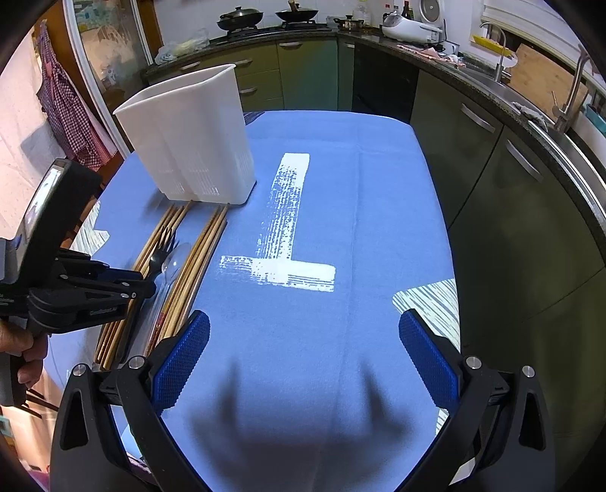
The picture puts the spot at (174,325) at a depth of 195 mm.
Comparing how far the spot at (405,182) and the spot at (264,415) are from the camera, the farther is the spot at (405,182).
The real-world distance between the spot at (405,182) and the spot at (455,343) is approximately 206 mm.
Measured from the camera, the spot at (361,337) is 185 mm away.
Along the camera's viewing axis, the spot at (113,355) is 175 mm out.
Relative to the camera, the spot at (337,307) sits at a depth of 201 mm.
The spot at (455,343) lies at roughly 169 mm from the camera.
Taking depth into account, the spot at (174,325) and the spot at (337,307) are 157 mm apart.
